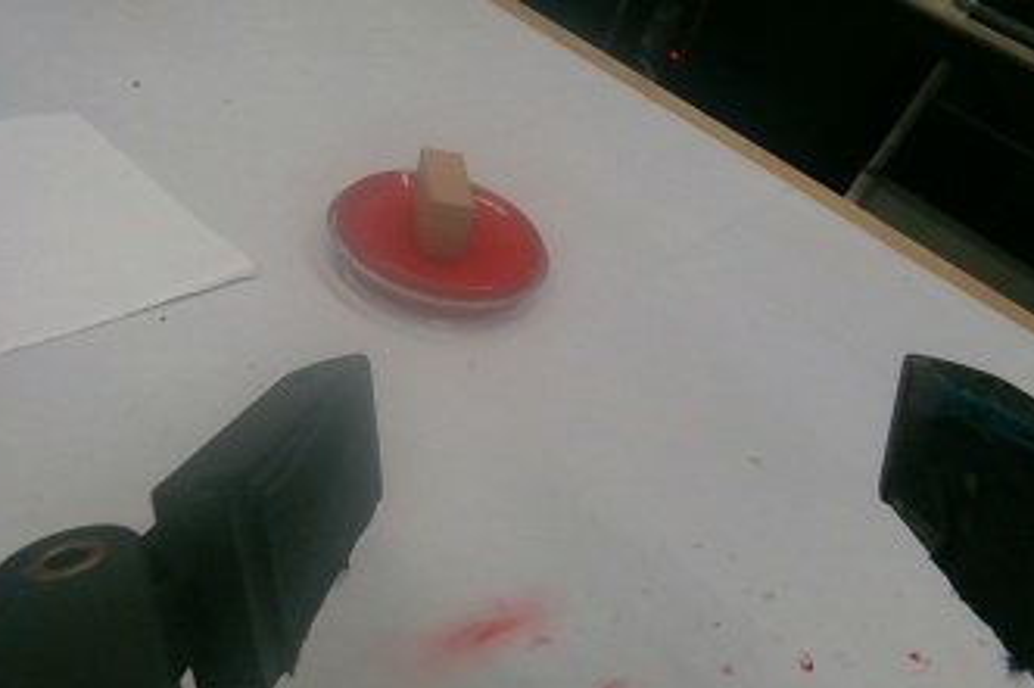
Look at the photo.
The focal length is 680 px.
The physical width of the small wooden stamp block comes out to 0.018 meters.
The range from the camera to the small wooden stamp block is 0.217 meters.
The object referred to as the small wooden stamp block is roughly 0.039 meters long.
